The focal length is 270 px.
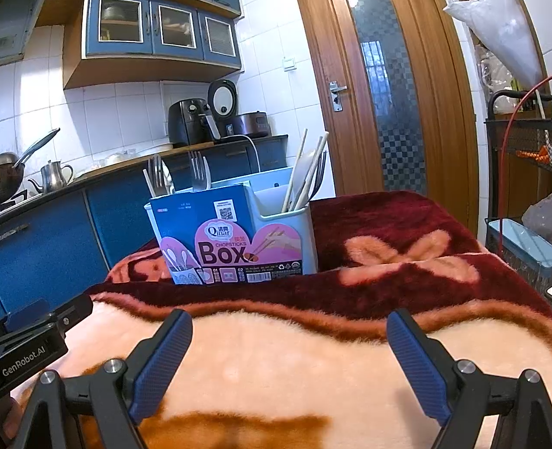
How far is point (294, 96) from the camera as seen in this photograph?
1.506 meters

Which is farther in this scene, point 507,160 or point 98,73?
point 98,73

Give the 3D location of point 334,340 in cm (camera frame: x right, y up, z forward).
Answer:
(4.2, -8.2, 17.4)

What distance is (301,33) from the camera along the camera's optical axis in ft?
4.333

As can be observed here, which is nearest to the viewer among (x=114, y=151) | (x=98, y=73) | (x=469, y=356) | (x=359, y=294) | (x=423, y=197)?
(x=469, y=356)

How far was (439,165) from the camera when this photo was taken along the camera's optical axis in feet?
4.020

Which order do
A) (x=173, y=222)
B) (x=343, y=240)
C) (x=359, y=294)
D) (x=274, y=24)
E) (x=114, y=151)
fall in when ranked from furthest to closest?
(x=274, y=24)
(x=114, y=151)
(x=343, y=240)
(x=173, y=222)
(x=359, y=294)

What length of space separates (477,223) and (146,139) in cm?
194.4

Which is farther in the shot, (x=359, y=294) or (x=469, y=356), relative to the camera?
(x=359, y=294)

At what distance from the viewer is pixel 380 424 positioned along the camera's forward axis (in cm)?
10.0

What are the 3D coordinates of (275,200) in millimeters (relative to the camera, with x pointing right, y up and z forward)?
(-1, 29, 318)

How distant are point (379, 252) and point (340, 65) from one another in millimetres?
1372

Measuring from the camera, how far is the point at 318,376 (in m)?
0.145

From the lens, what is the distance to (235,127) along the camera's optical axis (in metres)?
1.484

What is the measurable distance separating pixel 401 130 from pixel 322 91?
1.633 feet

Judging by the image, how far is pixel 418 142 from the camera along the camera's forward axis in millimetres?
1246

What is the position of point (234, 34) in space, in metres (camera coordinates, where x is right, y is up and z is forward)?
(-0.305, 1.321, 1.481)

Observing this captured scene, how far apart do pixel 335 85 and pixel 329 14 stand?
473 mm

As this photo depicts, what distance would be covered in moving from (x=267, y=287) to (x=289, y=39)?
165.0 cm

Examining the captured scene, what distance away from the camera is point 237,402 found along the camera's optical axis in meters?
0.136

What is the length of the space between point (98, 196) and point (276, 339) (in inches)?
29.57

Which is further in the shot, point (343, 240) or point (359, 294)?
point (343, 240)

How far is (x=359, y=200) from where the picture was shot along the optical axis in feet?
1.693
